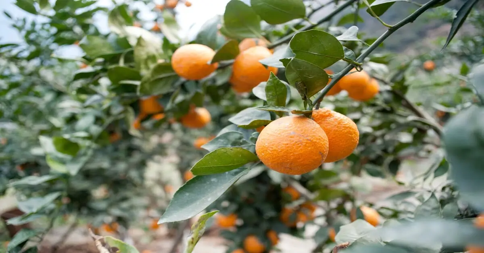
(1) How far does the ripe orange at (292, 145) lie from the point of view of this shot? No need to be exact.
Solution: ~13 inches
